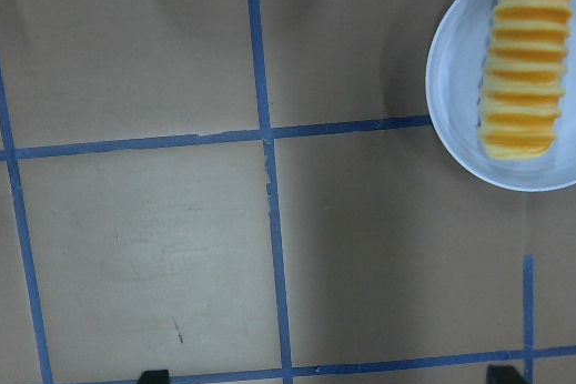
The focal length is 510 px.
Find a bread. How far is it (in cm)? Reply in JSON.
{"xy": [525, 68], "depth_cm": 42.1}
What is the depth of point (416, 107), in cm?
47.3
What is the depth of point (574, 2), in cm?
45.1
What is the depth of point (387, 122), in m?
0.475
